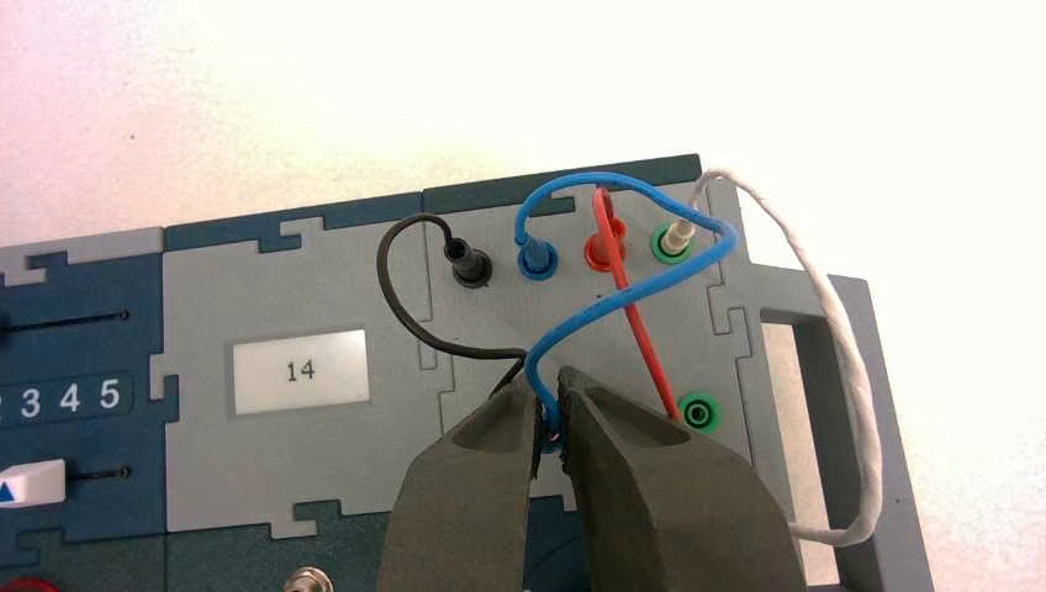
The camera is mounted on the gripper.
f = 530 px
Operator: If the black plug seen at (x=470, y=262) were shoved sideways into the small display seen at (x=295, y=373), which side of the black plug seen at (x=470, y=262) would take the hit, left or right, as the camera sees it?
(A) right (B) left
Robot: (B)
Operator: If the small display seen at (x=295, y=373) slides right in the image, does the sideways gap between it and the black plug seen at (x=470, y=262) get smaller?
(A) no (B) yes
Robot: (B)
